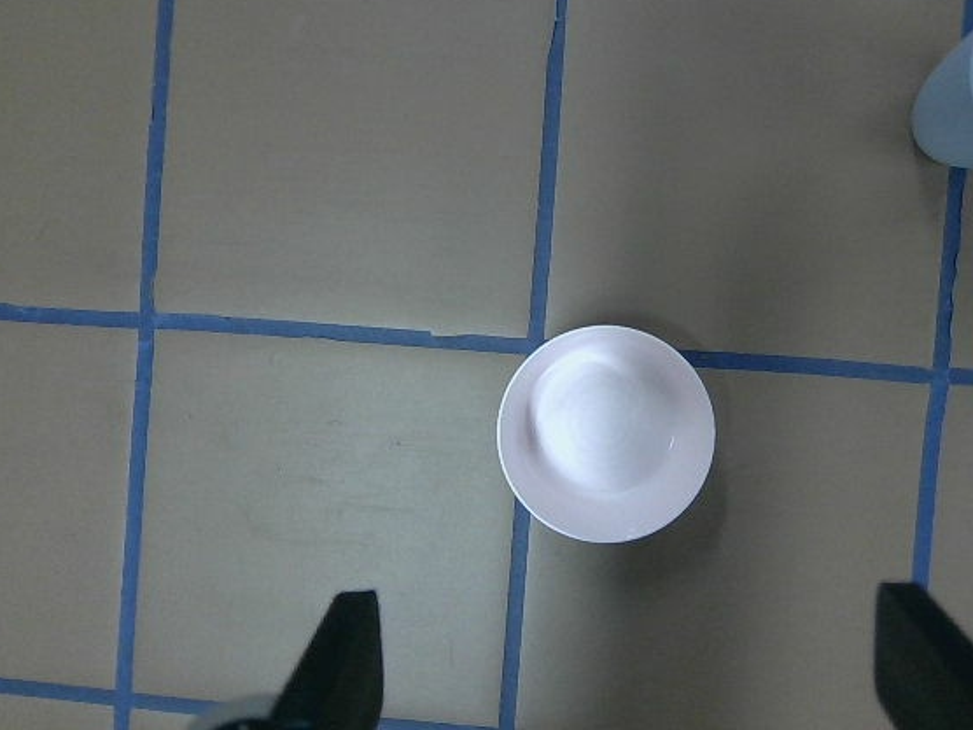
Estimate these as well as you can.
> The cup at column 965, row 126 sideways from the fingers: how far?
right: 188 mm
> Say the depth of the cup at column 965, row 126.
404 mm
> For the tool to point directly at the cup at column 965, row 126, does it move up or down in the camera picture?
up
